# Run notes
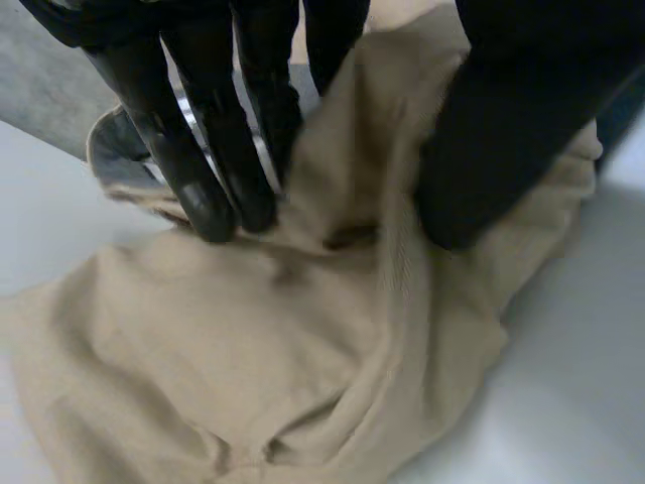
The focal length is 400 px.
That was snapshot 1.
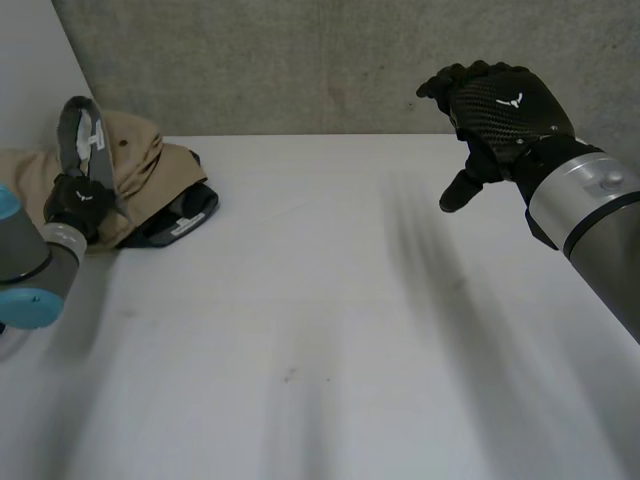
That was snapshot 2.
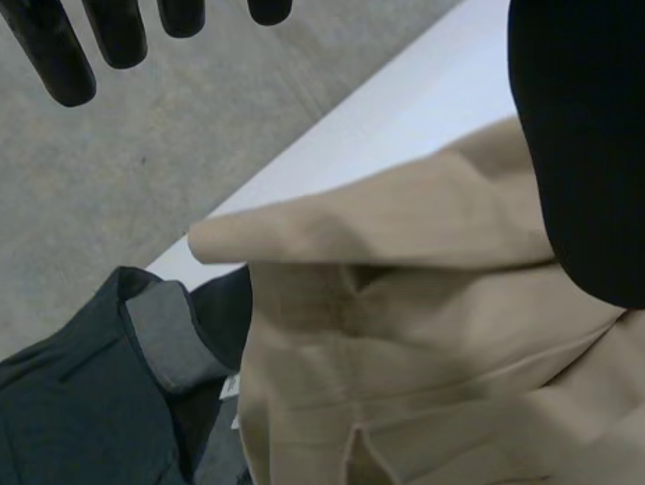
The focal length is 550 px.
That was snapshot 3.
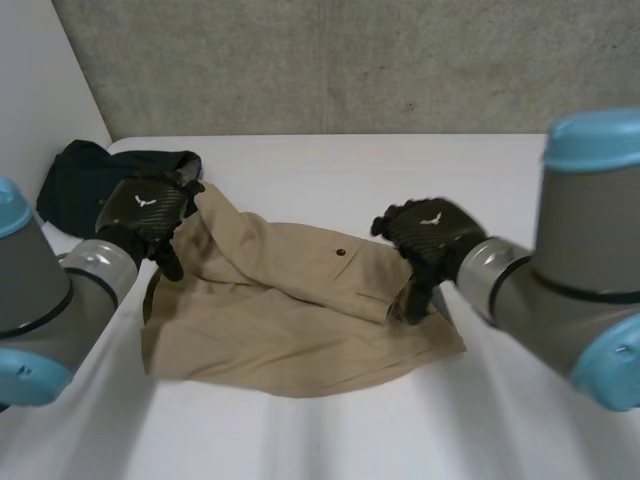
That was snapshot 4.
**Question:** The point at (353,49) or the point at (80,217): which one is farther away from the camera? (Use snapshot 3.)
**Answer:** point at (353,49)

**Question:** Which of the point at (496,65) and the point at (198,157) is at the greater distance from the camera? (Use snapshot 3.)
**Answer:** point at (198,157)

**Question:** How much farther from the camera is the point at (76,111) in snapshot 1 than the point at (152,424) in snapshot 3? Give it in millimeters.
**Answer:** 169

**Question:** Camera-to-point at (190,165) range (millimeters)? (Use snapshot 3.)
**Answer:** 647

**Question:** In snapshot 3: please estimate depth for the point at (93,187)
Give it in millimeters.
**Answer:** 606

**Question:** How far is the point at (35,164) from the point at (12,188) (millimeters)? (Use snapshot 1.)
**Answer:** 41

